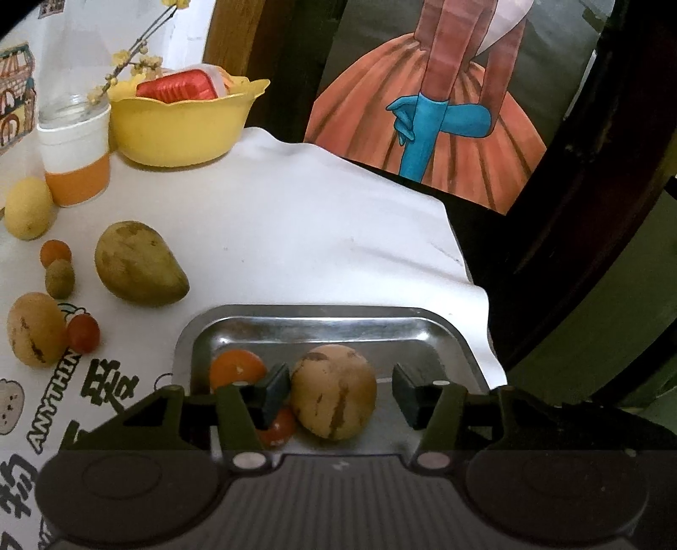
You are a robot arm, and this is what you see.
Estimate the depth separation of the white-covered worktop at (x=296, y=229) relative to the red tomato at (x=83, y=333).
0.160 m.
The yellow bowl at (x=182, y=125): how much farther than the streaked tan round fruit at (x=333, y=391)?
0.109 m.
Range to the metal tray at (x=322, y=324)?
0.212 m.
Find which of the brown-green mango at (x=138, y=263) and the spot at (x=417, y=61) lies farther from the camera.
The spot at (x=417, y=61).
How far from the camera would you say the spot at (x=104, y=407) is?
0.133 m.
